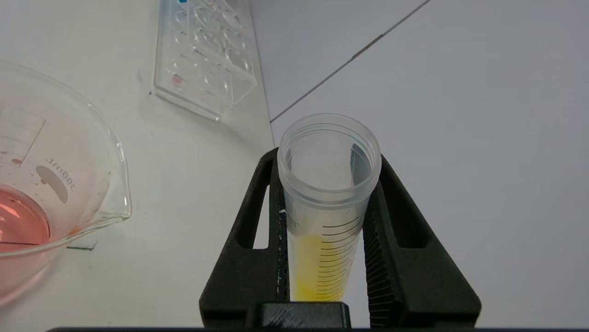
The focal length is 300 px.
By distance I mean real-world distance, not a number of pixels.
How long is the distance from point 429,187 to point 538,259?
9.1 centimetres

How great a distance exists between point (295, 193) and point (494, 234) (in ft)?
0.657

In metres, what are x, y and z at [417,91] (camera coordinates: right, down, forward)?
(0.120, -0.078, 0.299)

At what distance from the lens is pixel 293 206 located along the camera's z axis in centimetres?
10.3

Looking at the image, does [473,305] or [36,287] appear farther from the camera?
[36,287]

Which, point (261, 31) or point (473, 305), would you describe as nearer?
point (473, 305)

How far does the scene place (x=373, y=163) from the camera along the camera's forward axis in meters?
0.104

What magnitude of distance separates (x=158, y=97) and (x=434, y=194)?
28.6cm

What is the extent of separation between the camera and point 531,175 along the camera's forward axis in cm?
22.0

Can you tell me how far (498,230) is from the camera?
0.224m

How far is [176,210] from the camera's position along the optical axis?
26.5cm

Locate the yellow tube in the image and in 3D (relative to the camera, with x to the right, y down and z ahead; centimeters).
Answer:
(324,216), at (0.9, 1.6, 10.0)

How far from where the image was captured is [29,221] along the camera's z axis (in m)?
0.181

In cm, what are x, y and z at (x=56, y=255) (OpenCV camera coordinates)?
(-15.0, 5.3, 18.6)

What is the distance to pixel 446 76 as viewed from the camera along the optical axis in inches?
11.20

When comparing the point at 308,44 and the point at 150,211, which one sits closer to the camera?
the point at 150,211

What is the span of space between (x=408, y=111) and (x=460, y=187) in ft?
0.303

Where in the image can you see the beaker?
(55,185)

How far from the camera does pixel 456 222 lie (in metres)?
0.244
